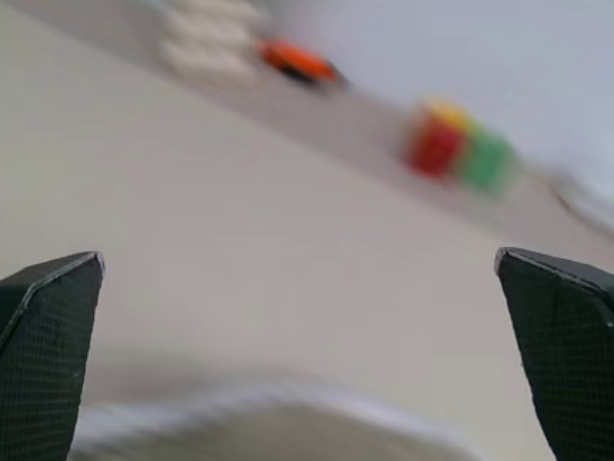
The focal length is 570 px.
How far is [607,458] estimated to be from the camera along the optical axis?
0.075 meters

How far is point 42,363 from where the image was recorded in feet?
0.234

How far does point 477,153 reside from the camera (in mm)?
523

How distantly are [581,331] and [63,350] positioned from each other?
2.89 inches

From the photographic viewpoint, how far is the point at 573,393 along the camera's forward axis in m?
0.082

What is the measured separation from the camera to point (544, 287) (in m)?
0.092

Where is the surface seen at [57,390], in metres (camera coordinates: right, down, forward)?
(-0.035, 0.023, 0.076)

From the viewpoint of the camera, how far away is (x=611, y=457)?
74 millimetres

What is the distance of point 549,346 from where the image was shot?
0.089m

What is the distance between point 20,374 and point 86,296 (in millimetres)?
28

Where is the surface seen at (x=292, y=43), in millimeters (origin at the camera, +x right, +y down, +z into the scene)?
(-18, -212, 643)

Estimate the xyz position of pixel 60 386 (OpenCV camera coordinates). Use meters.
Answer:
(-0.036, 0.023, 0.078)

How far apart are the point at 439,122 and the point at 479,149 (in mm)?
51

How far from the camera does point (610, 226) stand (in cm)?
50.6

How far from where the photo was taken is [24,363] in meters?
0.066
